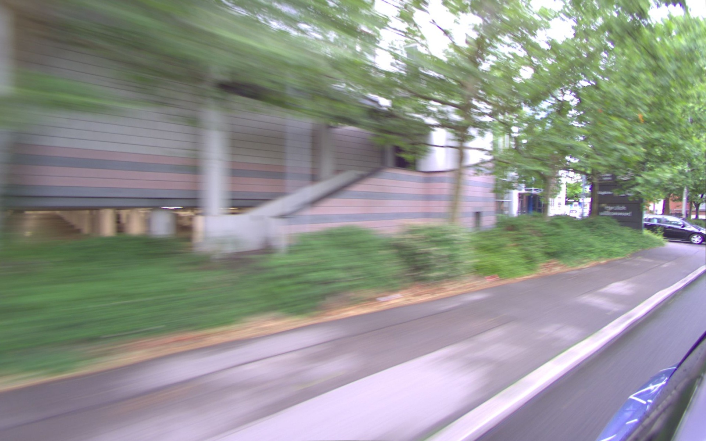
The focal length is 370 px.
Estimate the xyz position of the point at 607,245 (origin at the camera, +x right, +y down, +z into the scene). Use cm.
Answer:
(869, 95, 1222)

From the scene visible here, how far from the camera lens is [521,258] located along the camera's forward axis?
8.62 metres

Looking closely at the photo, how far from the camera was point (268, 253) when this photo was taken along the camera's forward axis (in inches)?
178

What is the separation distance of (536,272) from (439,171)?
787 cm

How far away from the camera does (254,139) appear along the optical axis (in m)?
13.3

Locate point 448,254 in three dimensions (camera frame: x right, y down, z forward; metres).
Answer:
(1.82, 0.68, 6.67)

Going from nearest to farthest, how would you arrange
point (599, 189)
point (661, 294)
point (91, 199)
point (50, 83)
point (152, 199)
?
1. point (50, 83)
2. point (661, 294)
3. point (91, 199)
4. point (152, 199)
5. point (599, 189)

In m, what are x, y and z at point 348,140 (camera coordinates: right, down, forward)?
(0.00, -3.23, 16.10)

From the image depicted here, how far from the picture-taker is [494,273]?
7.79 m

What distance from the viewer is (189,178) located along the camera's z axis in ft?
38.9

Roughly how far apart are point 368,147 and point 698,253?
1374cm

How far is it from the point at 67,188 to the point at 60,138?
1.27 meters

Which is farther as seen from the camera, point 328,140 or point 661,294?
point 328,140

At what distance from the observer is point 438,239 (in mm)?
6598

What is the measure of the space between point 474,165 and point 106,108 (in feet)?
56.8

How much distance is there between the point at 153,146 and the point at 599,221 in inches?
639

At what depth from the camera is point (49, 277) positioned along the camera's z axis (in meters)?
3.48

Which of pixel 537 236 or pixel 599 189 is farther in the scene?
pixel 599 189

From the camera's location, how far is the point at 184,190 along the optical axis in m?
11.8

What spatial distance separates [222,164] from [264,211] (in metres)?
2.27

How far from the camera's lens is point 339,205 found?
38.9 feet

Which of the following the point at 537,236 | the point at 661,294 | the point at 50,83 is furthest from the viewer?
the point at 537,236

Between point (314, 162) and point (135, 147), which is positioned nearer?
point (135, 147)
